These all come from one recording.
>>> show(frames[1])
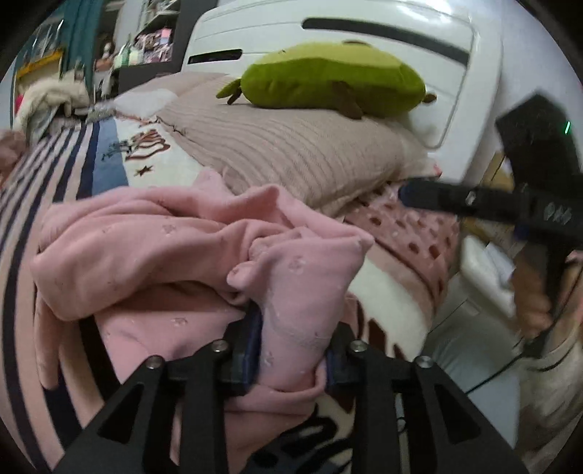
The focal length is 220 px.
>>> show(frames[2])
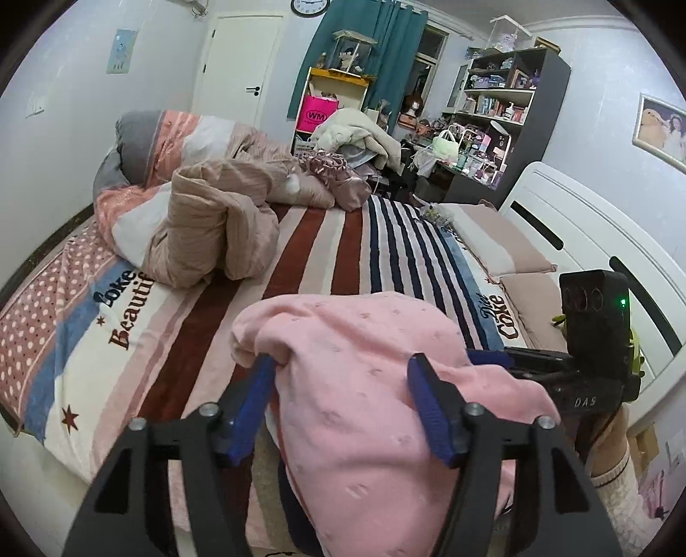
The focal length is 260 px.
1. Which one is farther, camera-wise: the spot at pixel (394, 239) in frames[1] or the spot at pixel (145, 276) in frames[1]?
The spot at pixel (394, 239) in frames[1]
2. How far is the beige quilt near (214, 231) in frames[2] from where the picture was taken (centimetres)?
Approx. 42.3cm
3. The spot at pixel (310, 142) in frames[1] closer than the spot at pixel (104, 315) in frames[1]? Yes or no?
No
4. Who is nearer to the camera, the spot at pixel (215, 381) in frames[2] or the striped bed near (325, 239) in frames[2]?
The spot at pixel (215, 381) in frames[2]
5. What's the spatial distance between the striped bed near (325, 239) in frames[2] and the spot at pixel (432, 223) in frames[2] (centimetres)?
Approx. 70.8cm
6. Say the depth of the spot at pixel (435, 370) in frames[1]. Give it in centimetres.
Approx. 5.7cm
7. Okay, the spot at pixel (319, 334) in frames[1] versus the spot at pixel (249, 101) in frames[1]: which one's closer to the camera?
The spot at pixel (319, 334) in frames[1]
